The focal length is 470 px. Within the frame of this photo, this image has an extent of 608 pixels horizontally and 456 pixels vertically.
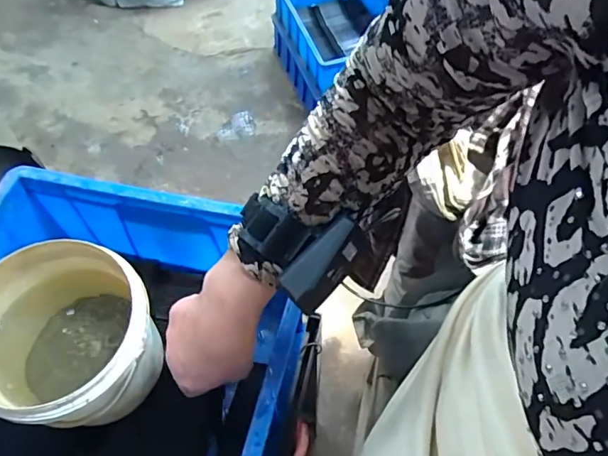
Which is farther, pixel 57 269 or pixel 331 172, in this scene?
pixel 57 269

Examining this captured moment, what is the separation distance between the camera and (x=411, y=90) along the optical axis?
0.282 m

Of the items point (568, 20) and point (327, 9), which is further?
point (327, 9)

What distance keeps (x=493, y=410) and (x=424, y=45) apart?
20.6 cm

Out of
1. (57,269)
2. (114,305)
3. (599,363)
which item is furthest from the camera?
(114,305)

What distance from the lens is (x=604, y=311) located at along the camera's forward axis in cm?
14.2

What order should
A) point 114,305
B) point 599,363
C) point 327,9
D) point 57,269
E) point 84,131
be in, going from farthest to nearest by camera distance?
point 327,9 > point 84,131 > point 114,305 > point 57,269 > point 599,363

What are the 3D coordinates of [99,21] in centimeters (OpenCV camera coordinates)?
(-90.8, -91.3, 205.0)

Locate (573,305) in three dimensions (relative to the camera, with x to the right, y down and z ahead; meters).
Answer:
(0.085, 0.024, 0.153)

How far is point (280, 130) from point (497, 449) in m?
1.532

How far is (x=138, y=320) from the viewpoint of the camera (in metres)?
0.415

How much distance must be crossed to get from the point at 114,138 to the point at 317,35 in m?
0.807

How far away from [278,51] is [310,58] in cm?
37.2

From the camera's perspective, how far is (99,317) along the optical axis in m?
0.517

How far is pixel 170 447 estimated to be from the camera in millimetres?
482

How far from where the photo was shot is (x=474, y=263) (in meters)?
0.452

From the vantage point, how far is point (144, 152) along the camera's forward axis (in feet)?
5.298

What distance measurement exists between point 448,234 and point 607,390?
429 millimetres

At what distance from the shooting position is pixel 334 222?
337 millimetres

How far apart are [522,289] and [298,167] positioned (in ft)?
0.623

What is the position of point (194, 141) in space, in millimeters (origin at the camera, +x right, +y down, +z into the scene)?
(-387, -303, 1639)

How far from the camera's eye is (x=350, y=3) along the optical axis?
1.791m

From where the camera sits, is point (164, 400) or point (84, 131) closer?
point (164, 400)
